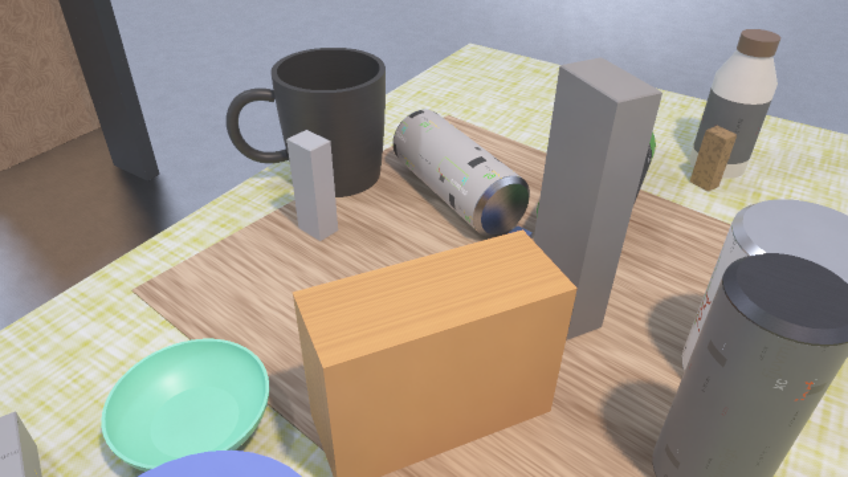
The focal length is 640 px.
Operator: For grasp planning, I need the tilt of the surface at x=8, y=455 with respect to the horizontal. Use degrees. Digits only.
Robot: 0
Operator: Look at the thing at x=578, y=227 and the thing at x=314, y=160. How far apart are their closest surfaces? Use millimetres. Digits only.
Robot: 156
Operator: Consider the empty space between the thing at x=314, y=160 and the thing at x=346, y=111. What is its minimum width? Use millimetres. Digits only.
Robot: 24
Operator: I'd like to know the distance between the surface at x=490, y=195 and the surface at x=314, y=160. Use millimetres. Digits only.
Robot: 129
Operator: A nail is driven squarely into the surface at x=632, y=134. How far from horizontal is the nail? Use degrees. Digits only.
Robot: 0
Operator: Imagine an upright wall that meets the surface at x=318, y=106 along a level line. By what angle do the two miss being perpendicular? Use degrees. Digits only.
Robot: 89
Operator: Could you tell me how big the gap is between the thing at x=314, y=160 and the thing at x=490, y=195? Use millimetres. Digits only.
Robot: 81
